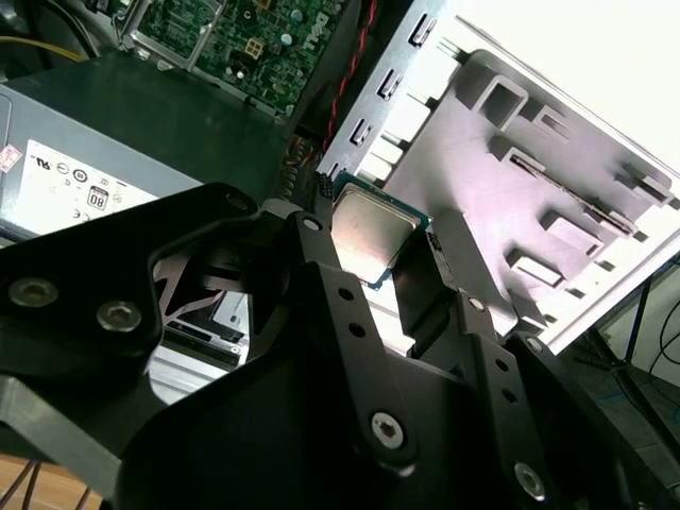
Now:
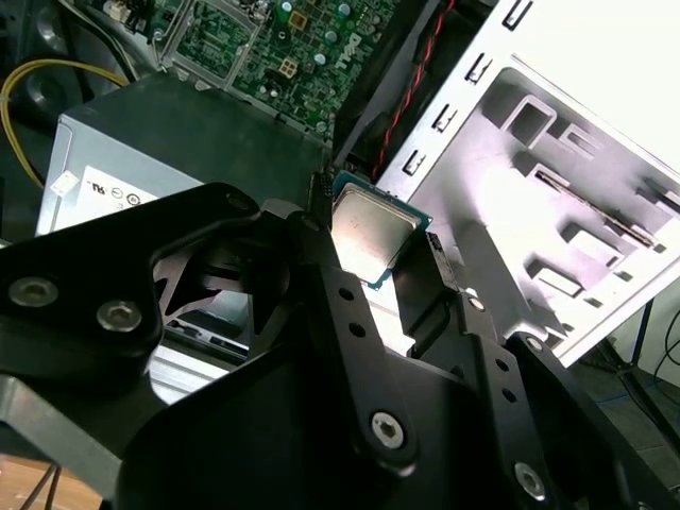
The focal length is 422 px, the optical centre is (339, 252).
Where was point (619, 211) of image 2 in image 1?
[598, 198]
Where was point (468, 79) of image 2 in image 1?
[411, 41]
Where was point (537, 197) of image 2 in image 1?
[513, 182]
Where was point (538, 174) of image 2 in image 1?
[512, 158]
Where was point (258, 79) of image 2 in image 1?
[225, 60]
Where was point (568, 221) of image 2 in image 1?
[547, 208]
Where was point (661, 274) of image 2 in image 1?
[643, 264]
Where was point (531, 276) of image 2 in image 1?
[510, 265]
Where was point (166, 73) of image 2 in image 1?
[128, 53]
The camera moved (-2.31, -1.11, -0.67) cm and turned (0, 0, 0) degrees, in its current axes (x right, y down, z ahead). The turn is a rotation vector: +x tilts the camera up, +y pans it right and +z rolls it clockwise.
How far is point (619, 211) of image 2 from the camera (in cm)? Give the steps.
In image 1: (598, 198)
Lens distortion: small
Corrected for the turn = (598, 198) rotated by (0, 0, 0) degrees = (598, 198)
Disparity in x = 598 - 619 = -21 px
Pixels from centre = 598 - 339 = 259 px
Depth = (focal length * move right - pixels from centre * move ahead) / disparity = (422 * (-2.31) - 259 * (-0.67)) / (-21) = (-974.82 - (-173.53)) / (-21) = -801.29 / (-21) = 38.2 cm
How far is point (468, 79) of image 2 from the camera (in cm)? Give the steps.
In image 1: (411, 41)
Lens distortion: small
Corrected for the turn = (411, 41) rotated by (0, 0, 0) degrees = (411, 41)
Disparity in x = 411 - 468 = -57 px
Pixels from centre = 411 - 339 = 72 px
Depth = (focal length * move right - pixels from centre * move ahead) / disparity = (422 * (-2.31) - 72 * (-0.67)) / (-57) = (-974.82 - (-48.24)) / (-57) = -926.58 / (-57) = 16.3 cm
